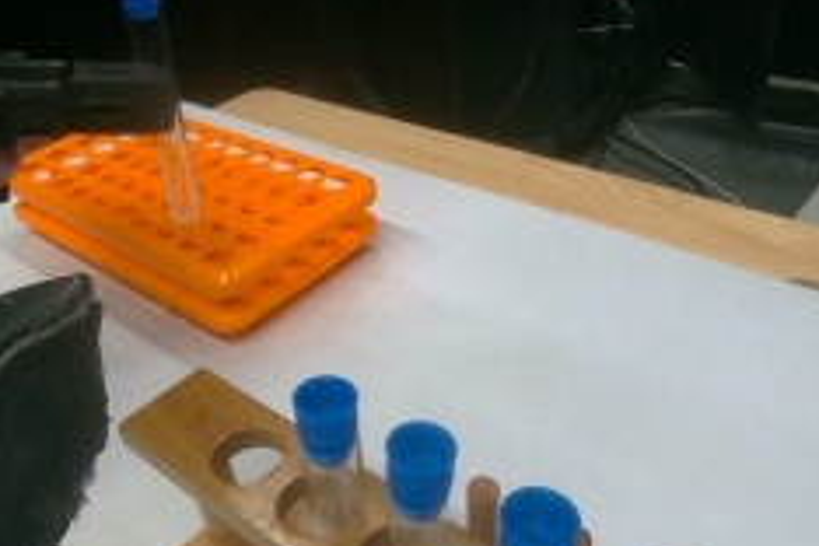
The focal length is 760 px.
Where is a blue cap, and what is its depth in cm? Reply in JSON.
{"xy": [418, 446], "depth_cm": 17.3}
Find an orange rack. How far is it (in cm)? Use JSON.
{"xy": [222, 267], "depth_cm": 38.3}
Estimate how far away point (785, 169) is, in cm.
170.6
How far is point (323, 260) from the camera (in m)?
0.430
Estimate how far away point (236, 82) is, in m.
1.564
